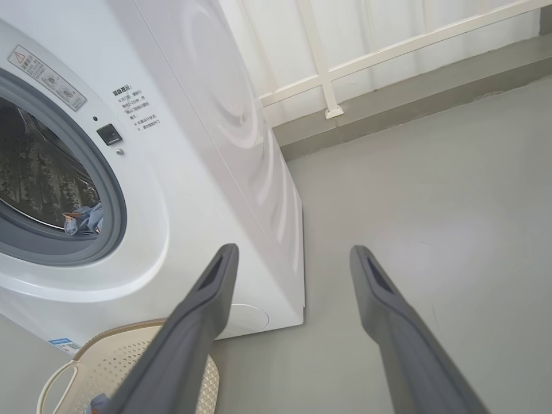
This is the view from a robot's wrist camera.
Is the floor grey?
Yes, it is grey.
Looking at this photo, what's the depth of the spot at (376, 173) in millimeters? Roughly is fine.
773 millimeters
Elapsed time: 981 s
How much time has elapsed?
981 s
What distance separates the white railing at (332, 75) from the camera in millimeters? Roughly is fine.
916 millimeters
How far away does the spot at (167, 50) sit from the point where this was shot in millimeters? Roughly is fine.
289 millimeters
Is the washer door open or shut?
The washer door is open.
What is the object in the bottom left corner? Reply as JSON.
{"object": "laundry basket"}
